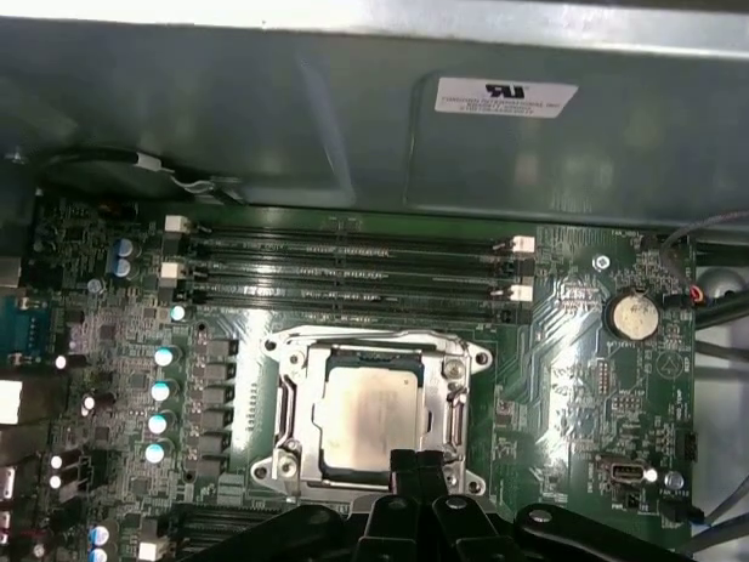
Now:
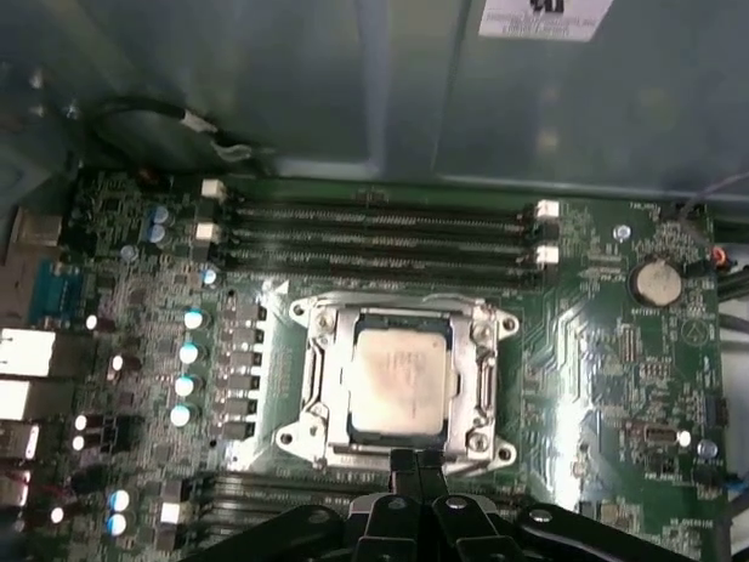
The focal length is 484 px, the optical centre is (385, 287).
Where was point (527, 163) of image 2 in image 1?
[502, 198]
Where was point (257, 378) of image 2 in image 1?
[231, 412]
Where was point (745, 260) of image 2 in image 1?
[728, 285]
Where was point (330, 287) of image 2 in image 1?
[302, 320]
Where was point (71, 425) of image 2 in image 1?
[48, 460]
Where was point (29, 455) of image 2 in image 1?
[7, 496]
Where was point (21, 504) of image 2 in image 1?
[3, 543]
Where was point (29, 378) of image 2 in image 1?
[2, 426]
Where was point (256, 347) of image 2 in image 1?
[229, 382]
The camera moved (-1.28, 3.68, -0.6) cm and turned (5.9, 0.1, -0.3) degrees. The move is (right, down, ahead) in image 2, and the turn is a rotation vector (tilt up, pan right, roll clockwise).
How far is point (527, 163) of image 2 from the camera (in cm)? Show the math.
Same point in image 1: (502, 198)
Lens distortion: small
Without the rotation = (502, 198) rotated by (-5.9, -0.1, 0.3) degrees = (500, 249)
Disparity in y = 249 - 163 = 86 px
Pixels from centre = 249 - 287 = -38 px
Depth = (focal length · move down - pixels from centre · move ahead) / disparity = (484 · 3.68 - (-38) · (-0.6)) / 86 = (1781.12 - 22.8) / 86 = 1758.32 / 86 = 20.4 cm
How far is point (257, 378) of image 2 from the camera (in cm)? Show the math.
Same point in image 1: (231, 412)
Lens distortion: small
Without the rotation = (231, 412) rotated by (-5.9, -0.1, 0.3) degrees = (224, 466)
Disparity in y = 466 - 378 = 88 px
Pixels from centre = 466 - 287 = 179 px
Depth = (focal length · move down - pixels from centre · move ahead) / disparity = (484 · 3.68 - 179 · (-0.6)) / 88 = (1781.12 - (-107.4)) / 88 = 1888.52 / 88 = 21.5 cm
